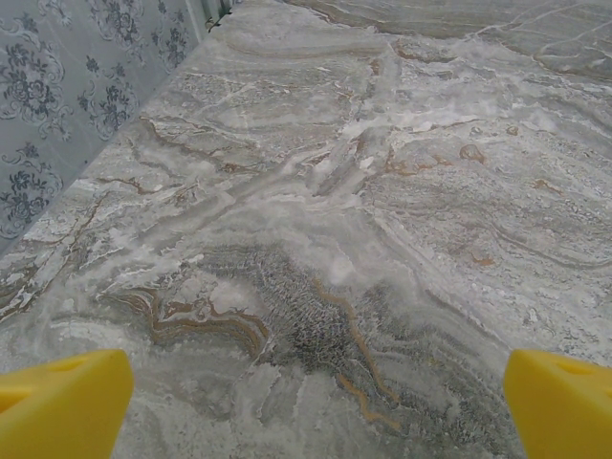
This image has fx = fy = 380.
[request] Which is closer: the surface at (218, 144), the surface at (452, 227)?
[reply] the surface at (452, 227)
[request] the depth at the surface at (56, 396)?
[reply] around 6.9 centimeters
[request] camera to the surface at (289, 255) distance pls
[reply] around 18.5 centimeters
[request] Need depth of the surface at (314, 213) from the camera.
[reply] around 20.0 centimeters
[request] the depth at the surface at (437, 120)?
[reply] around 23.9 centimeters
